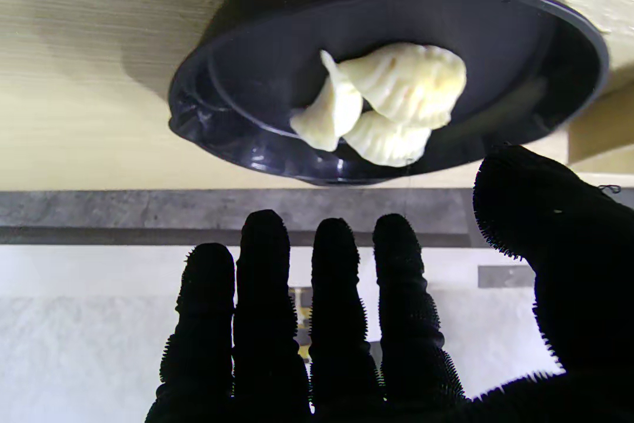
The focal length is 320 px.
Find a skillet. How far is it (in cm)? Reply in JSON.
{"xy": [255, 158], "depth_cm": 23.9}
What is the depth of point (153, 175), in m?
0.36
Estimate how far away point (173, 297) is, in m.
0.41
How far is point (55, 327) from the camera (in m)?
0.38
